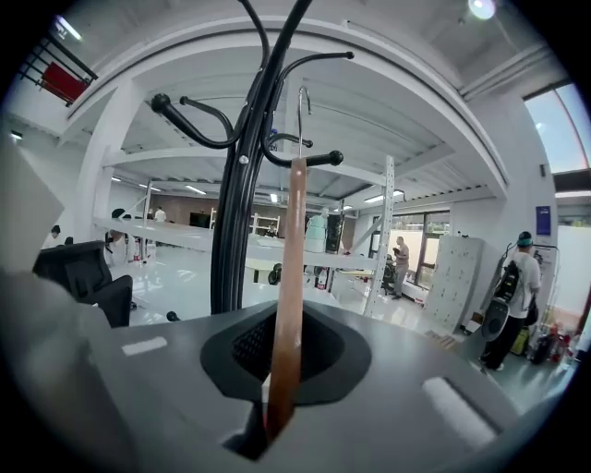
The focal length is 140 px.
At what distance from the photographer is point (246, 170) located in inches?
6.80

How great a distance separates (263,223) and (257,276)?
235.0 cm

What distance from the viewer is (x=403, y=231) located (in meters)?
3.844

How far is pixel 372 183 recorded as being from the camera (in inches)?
24.33

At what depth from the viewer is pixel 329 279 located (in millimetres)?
1150

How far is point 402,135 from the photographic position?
1.283m

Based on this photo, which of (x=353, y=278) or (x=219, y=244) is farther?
(x=353, y=278)

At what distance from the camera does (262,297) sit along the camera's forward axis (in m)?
0.963

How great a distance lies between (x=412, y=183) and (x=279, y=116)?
291.5 cm

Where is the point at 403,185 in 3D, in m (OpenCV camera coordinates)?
(2.441, -1.057, 2.601)

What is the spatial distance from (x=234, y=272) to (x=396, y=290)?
449.2cm

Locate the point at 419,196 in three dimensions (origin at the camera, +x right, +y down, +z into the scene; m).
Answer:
(3.322, -0.952, 2.924)

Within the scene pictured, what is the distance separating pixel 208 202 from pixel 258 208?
1.997 metres

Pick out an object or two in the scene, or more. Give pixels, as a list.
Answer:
- hanger [290, 276]

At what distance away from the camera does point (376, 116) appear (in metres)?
1.152

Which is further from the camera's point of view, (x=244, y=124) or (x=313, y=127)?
(x=313, y=127)

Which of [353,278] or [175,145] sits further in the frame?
[353,278]

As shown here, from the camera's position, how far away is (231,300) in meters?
0.183
